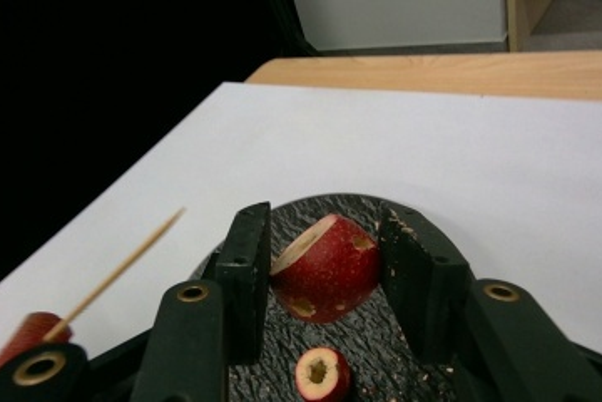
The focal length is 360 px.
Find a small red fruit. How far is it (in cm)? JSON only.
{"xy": [323, 376], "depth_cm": 19.3}
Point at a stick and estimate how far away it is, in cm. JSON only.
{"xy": [54, 330], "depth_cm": 14.8}
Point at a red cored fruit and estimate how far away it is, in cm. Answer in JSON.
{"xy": [325, 268], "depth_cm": 9.1}
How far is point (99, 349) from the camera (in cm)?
30.9
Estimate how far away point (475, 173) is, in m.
0.262
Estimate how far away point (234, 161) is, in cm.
41.7
